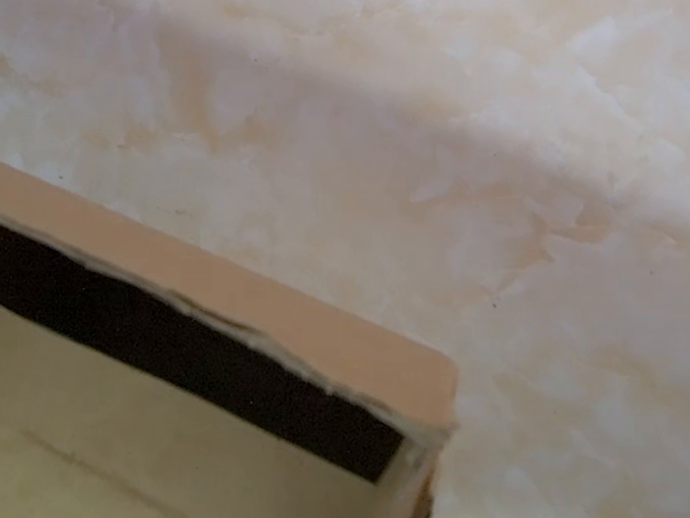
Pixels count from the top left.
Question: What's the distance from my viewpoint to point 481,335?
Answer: 27.8 centimetres

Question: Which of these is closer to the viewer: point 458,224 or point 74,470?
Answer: Point 74,470

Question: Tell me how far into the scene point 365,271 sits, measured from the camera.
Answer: 28.7 centimetres

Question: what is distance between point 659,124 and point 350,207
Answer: 13.4 centimetres

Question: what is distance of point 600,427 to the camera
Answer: 26.7 centimetres

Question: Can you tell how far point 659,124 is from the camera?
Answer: 28.6 centimetres

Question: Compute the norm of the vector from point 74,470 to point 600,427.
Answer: 20.2 centimetres

